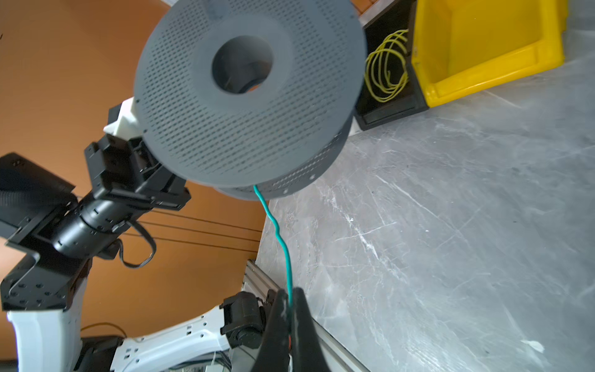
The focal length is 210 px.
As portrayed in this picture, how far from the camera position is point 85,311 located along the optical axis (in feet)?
1.84

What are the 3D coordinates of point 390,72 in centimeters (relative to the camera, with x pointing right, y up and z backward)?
(19.6, 19.7, -41.0)

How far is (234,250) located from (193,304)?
0.20 meters

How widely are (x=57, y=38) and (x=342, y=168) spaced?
0.79m

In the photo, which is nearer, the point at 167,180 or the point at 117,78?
the point at 167,180

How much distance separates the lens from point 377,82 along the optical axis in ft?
1.35

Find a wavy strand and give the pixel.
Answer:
(279, 238)

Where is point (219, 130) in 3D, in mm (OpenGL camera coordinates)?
(-56, 37, -164)

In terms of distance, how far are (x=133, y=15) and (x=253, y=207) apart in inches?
26.10

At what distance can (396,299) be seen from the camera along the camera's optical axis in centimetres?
29.9

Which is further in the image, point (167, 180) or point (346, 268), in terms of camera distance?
point (346, 268)

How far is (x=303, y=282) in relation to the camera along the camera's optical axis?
1.576 ft

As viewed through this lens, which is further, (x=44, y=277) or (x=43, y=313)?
(x=43, y=313)

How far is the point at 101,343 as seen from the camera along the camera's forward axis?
0.38 m

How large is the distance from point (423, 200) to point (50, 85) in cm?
87.4

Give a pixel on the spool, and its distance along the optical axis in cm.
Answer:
[244, 122], 16.3 cm

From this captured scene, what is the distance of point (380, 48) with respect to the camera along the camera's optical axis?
0.38 m

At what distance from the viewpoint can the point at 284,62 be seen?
0.17 m

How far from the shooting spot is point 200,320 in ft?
1.36
